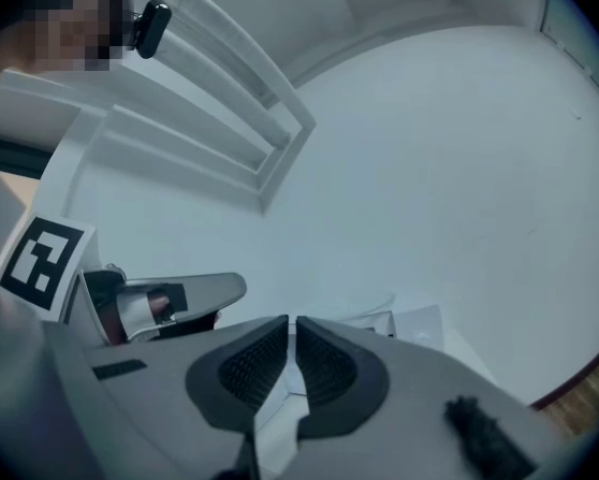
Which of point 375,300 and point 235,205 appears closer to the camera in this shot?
point 375,300

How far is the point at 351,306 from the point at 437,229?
0.478 m

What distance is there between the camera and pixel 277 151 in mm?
1027

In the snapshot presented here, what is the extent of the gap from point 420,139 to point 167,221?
1.145 m

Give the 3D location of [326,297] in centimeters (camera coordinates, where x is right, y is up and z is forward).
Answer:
(13.1, -27.5, 74.3)

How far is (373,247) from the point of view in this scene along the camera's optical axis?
2.184ft

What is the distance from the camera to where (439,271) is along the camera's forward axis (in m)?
0.518

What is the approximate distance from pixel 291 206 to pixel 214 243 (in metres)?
0.462

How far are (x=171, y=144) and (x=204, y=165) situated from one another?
0.672 ft

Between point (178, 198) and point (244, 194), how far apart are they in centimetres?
42.7

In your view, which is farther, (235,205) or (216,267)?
(235,205)

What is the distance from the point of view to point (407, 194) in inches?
24.00

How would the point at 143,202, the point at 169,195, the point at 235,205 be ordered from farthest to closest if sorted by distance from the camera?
the point at 235,205 > the point at 169,195 > the point at 143,202

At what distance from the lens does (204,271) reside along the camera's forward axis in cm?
59.4

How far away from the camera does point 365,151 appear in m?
0.720

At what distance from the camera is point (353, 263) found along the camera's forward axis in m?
0.701

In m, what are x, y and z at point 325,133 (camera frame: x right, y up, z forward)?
(0.162, 0.626, 0.847)

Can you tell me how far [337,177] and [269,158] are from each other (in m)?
0.553

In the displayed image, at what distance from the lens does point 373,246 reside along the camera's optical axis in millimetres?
666

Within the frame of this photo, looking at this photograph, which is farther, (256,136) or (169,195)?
(256,136)

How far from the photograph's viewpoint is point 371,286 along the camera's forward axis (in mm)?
648

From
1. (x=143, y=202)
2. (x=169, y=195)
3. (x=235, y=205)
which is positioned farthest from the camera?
(x=235, y=205)

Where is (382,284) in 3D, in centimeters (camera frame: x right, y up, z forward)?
(34.5, -18.3, 62.7)
